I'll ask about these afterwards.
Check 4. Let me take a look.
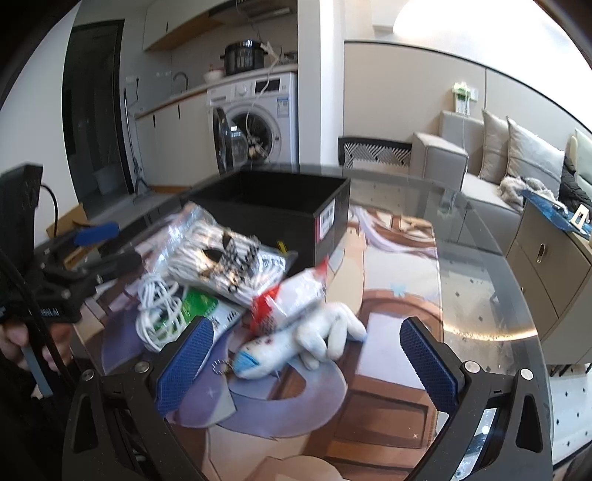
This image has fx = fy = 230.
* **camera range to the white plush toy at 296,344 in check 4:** 14.3 centimeters.
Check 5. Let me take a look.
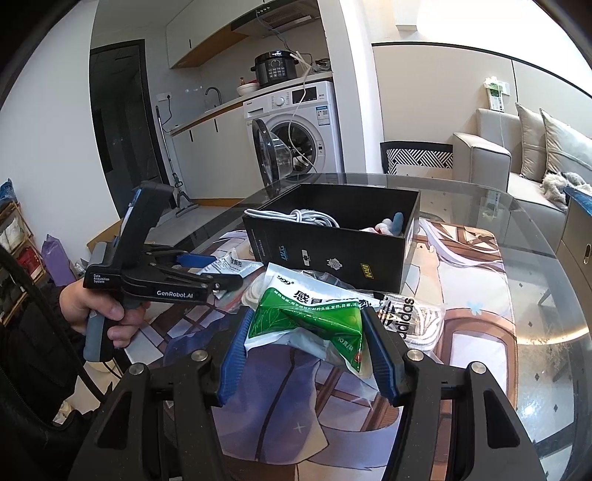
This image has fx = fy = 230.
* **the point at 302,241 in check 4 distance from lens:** 19.9 centimeters.
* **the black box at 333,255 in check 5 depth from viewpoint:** 20.9 centimeters.
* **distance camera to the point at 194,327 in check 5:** 21.5 centimeters.
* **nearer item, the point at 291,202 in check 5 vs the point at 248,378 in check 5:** The point at 248,378 in check 5.
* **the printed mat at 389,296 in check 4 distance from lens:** 20.6 centimeters.
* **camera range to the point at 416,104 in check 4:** 116.8 centimeters.
